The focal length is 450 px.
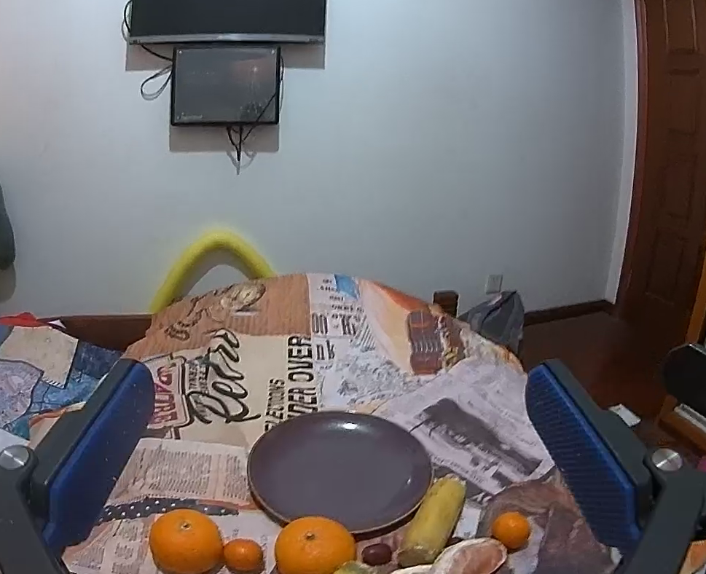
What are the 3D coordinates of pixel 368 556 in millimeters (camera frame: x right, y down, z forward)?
(14, 235, 338)

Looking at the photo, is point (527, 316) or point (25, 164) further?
point (527, 316)

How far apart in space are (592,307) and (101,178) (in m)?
2.56

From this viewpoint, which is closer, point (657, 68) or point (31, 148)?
point (31, 148)

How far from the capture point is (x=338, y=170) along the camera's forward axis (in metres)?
1.70

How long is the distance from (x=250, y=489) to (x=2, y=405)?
674 millimetres

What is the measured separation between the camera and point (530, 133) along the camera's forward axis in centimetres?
188.6

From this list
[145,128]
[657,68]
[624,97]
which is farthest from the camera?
[624,97]

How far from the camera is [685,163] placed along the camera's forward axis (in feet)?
5.52

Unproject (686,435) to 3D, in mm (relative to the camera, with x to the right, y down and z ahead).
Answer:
(1141, 549, 1167)

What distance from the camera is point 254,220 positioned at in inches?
65.88

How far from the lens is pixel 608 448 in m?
0.08

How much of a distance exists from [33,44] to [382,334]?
1.65 m

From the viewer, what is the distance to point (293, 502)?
0.41 meters

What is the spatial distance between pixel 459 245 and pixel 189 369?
154.3 centimetres

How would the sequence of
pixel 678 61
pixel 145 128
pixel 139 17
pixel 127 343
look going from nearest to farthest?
pixel 127 343 → pixel 139 17 → pixel 145 128 → pixel 678 61

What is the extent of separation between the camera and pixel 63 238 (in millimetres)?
1474

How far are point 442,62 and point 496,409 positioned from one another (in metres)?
1.54

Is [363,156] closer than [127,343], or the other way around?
[127,343]

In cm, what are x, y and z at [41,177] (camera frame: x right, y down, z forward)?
(-119.4, -38.5, 137.4)

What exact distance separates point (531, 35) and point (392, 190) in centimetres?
101.9

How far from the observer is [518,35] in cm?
170.9

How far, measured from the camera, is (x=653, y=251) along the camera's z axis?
77.51 inches
